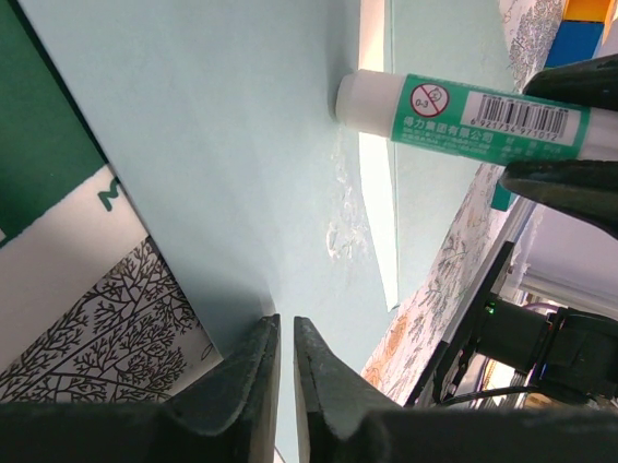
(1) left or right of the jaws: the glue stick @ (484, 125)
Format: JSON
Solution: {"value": "right"}
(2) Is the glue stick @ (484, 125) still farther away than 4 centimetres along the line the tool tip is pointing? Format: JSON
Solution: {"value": false}
